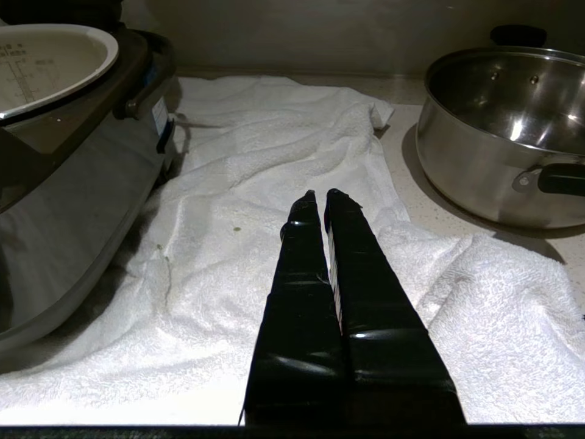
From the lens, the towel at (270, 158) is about 0.47 m away.
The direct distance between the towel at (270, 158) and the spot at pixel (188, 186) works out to 0.10 m.
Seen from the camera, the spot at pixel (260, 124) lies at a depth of 0.51 m.
